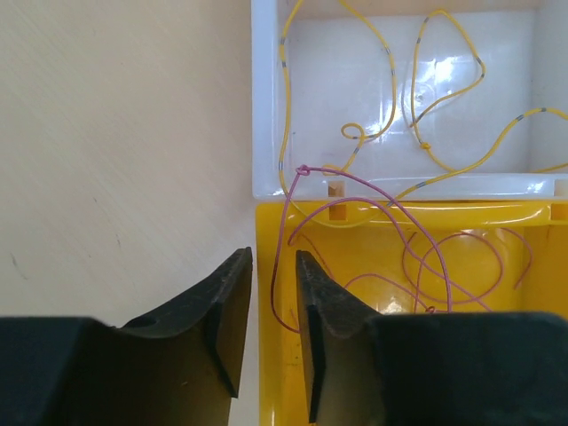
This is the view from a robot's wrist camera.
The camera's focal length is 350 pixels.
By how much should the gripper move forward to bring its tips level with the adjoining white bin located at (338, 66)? 0.123 m.
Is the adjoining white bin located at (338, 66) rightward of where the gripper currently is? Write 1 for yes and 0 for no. 1
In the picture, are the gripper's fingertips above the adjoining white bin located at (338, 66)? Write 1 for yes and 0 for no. 0.
